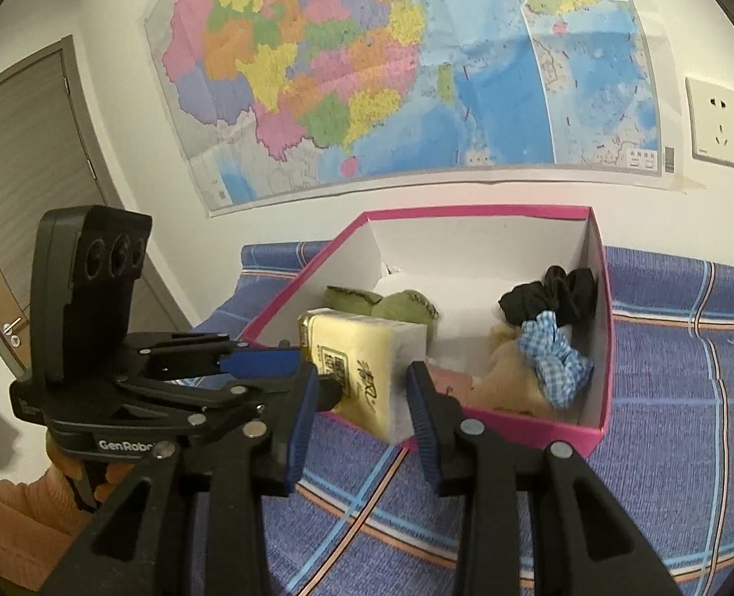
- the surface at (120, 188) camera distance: 1.002 meters
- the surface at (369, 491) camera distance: 0.219 meters
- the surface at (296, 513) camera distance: 0.214 meters
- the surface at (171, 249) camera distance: 1.089 meters
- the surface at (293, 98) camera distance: 0.379 meters
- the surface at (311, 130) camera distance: 0.405 meters
